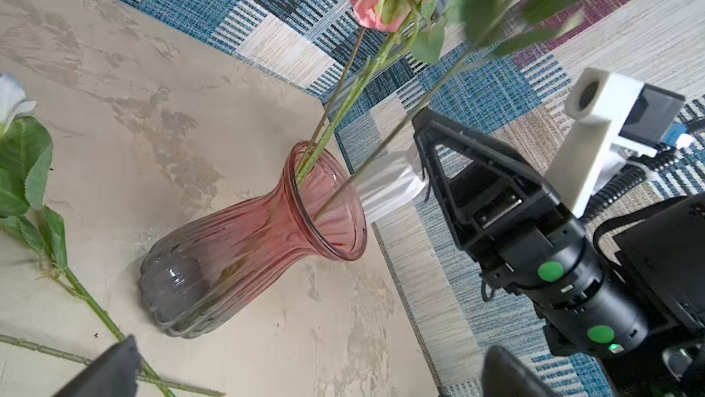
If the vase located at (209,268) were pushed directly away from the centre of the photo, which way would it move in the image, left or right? left
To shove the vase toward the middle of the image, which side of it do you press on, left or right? left
